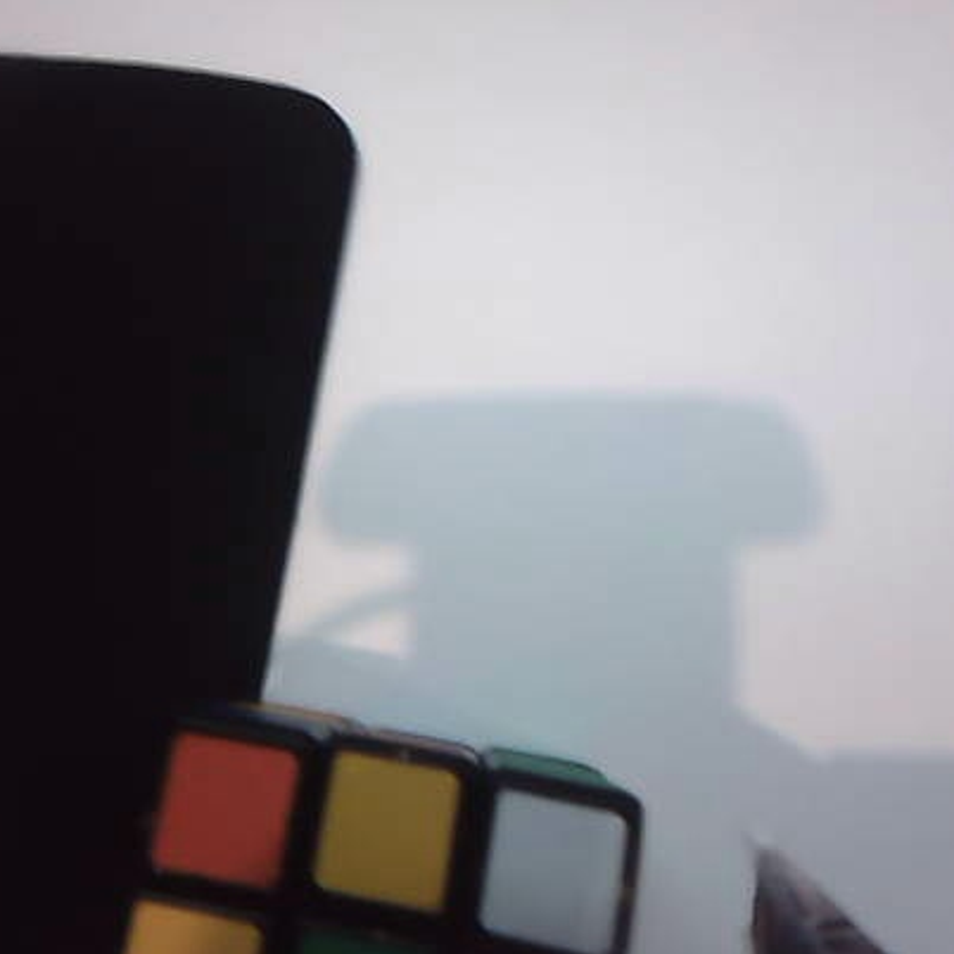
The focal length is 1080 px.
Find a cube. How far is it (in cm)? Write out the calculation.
Location: (563, 829)
Opposite edges: (484, 850), (637, 868)
Span in the image = √((637 − 484)² + (868 − 850)²) = 154 px
Real span ≈ 1.8 cm
Depth = focal length × real span ÷ span in the image = 1080 × 1.8 ÷ 154 = 12.6 cm
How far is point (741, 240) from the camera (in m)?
0.20
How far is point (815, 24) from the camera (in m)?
0.21
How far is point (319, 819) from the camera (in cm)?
12.9
